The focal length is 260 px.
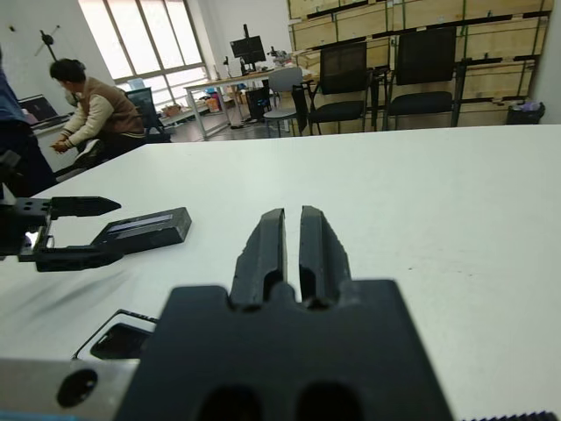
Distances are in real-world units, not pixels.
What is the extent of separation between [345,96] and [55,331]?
99.52 inches

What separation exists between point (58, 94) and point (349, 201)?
3.73 m

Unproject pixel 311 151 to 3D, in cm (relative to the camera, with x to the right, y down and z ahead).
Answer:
(4.4, -14.9, 52.4)

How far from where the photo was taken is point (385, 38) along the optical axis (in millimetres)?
2213

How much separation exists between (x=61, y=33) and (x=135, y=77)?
0.97 meters

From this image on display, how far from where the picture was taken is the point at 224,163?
1.857 ft

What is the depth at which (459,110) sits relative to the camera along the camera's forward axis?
7.038 feet

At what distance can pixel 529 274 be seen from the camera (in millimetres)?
203

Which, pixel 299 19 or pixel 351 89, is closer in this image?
pixel 351 89

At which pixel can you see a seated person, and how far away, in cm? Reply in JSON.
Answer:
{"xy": [92, 115], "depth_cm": 207.3}

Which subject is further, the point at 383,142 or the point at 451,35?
the point at 451,35

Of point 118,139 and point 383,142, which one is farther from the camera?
point 118,139

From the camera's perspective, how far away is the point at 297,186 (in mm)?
410

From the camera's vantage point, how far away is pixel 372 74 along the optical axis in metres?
2.03

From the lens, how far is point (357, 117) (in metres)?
1.99

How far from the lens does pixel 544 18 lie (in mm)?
1653

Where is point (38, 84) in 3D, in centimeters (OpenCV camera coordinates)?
(-254.3, -141.9, 253.0)

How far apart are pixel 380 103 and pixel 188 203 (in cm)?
218.8
